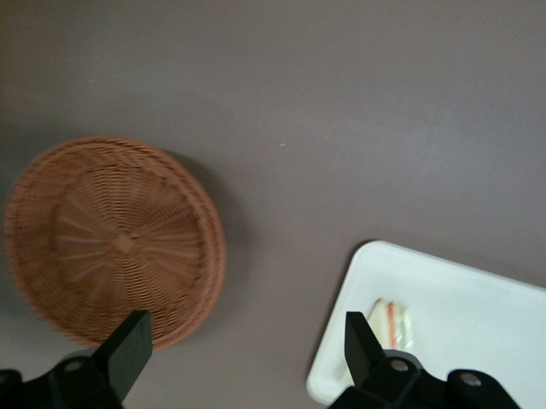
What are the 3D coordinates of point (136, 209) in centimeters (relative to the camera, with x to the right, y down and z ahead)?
(-18.9, 0.0, 45.1)

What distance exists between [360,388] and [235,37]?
1.404 feet

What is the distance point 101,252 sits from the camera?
0.466m

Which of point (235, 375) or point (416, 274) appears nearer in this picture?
point (416, 274)

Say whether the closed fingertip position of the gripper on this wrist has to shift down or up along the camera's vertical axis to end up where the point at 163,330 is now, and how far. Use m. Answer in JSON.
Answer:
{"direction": "down", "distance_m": 0.114}

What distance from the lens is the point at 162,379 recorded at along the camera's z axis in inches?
20.44

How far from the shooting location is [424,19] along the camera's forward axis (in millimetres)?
402

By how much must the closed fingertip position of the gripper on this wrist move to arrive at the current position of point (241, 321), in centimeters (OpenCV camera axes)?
(-3.9, 11.6, 32.9)

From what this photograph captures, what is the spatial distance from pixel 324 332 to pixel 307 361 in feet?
0.185

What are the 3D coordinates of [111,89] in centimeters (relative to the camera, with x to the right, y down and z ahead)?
(-21.7, -15.9, 43.5)

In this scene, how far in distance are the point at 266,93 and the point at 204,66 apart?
8.7 centimetres

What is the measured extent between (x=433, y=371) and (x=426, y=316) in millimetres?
93

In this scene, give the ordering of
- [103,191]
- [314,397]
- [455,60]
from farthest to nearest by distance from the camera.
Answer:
[314,397], [103,191], [455,60]

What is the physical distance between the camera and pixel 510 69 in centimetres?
40.8

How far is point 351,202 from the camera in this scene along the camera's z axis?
1.476 feet

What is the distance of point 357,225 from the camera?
456 mm

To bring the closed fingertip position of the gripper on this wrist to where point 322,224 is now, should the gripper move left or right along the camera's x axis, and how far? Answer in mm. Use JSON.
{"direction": "right", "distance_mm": 78}

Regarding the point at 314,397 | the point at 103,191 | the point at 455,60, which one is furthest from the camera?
the point at 314,397

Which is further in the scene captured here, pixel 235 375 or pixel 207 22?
pixel 235 375

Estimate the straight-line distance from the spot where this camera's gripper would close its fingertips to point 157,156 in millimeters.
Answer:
287

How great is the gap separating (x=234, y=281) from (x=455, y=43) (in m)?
0.426

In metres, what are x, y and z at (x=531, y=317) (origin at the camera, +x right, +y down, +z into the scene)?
(0.363, 0.154, 0.468)

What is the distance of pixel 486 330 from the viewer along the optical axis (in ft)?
1.558

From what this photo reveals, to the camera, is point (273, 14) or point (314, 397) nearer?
point (273, 14)

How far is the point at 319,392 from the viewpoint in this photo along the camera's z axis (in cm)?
50.3

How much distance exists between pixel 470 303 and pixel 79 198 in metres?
0.567

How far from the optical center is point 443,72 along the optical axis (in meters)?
0.412
